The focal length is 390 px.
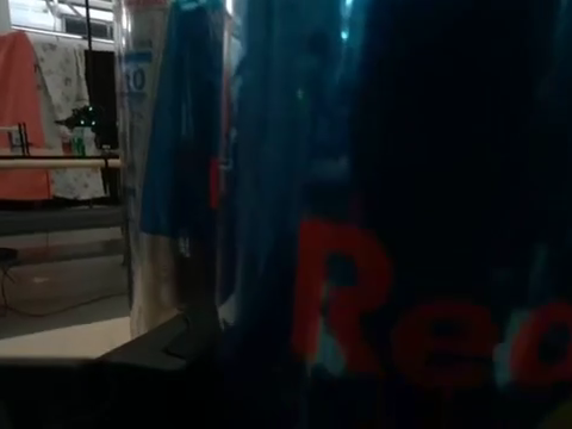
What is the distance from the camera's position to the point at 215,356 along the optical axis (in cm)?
6.5

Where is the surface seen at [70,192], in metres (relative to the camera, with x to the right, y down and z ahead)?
(-2.034, -0.209, 3.854)

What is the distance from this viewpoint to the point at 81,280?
264.0cm

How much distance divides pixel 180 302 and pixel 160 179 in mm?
34

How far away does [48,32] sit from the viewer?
11.574 feet

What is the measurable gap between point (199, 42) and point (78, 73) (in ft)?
13.640

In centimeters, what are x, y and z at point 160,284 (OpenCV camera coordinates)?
(-3.5, 2.0, 11.3)

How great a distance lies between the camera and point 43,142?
229.4 centimetres

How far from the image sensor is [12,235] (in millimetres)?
2283

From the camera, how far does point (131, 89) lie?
0.348 feet

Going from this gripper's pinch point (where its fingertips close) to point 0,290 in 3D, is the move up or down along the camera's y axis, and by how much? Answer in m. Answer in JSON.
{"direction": "down", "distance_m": 0.401}

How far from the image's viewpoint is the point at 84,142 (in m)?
2.332

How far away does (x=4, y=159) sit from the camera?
2.072 meters

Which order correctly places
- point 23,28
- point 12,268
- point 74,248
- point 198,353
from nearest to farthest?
point 198,353 → point 12,268 → point 74,248 → point 23,28

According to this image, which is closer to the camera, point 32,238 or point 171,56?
point 171,56

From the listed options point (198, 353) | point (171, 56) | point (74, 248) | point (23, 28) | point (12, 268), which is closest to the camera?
point (198, 353)

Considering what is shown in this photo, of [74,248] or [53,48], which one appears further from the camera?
[53,48]

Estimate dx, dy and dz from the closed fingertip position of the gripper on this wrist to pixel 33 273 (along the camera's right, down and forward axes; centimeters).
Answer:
(-154.8, 34.0, 237.2)

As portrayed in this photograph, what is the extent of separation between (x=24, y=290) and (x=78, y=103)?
6.372ft

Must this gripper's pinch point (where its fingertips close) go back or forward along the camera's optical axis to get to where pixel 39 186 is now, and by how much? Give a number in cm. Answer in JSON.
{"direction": "forward", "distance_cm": 358.9}

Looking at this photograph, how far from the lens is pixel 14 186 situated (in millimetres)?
3586

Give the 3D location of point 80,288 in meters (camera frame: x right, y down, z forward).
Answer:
(-1.278, 0.467, 2.523)

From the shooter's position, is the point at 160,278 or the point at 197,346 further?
the point at 160,278

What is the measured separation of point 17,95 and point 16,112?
144mm

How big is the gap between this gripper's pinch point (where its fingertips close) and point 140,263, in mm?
63

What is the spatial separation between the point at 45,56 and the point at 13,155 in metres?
1.851

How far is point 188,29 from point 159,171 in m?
0.036
